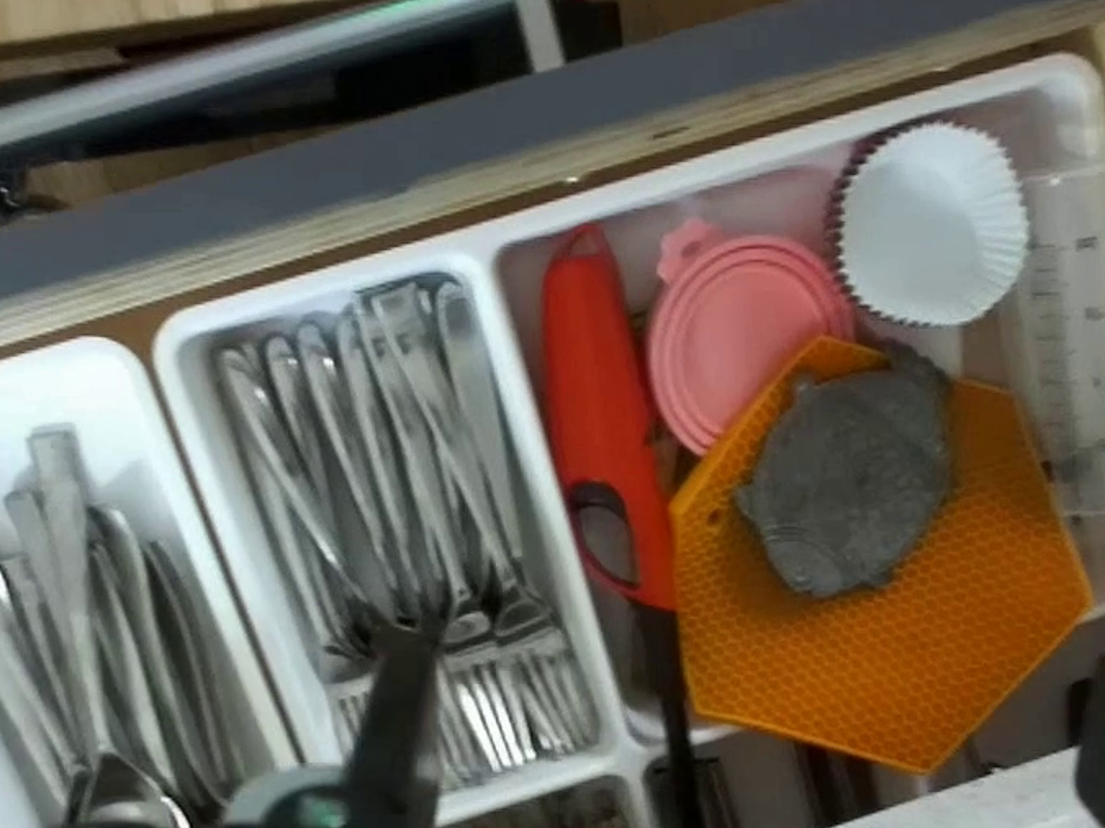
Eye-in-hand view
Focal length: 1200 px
The true width of the paper cup at x=933, y=225 is 0.073 m.
In camera coordinates, the orange hexagonal mat at x=865, y=665 has a depth of 0.494 m.
The real-world distance between the paper cup at x=933, y=225 and the orange hexagonal mat at x=865, y=665 is approximately 0.175 m.
